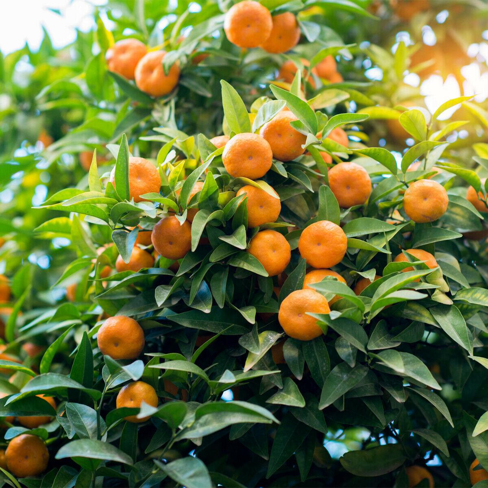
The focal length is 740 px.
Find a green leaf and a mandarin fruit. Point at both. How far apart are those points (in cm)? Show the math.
Green leaf: pixel (234, 109), depth ≈ 85.1 cm
Mandarin fruit: pixel (299, 315), depth ≈ 75.4 cm
Difference across the image ≈ 23.9 cm
Depth difference = 85.1 − 75.4 = 9.7 cm
Distance = √(difference across the image² + depth difference²) = √(23.9² + 9.7²) = 25.8 cm
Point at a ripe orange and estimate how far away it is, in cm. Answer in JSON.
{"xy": [140, 178], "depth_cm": 80.4}
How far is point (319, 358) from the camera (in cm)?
76.6
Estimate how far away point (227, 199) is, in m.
0.81
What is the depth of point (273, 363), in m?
0.79
